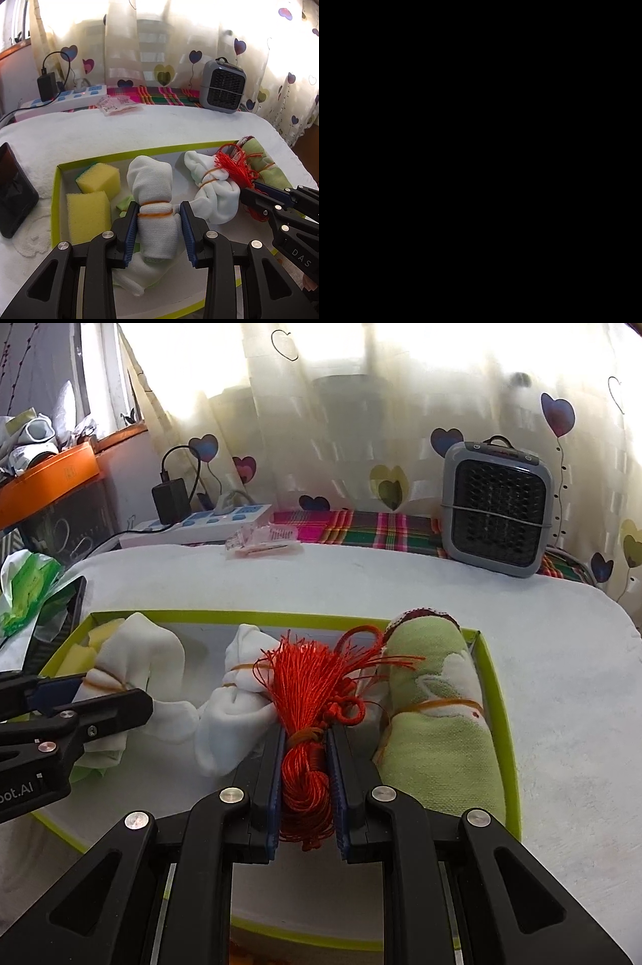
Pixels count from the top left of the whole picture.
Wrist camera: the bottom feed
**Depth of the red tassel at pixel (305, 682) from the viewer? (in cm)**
That's 12.9 cm.

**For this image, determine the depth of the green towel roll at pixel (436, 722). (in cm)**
It's 10.5 cm away.

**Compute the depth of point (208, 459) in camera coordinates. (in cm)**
Point (208, 459) sits about 38.4 cm away.

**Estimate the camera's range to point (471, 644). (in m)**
The depth is 0.156 m.

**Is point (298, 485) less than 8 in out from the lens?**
No.

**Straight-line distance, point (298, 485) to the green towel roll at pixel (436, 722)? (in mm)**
That's roughly 418 mm.

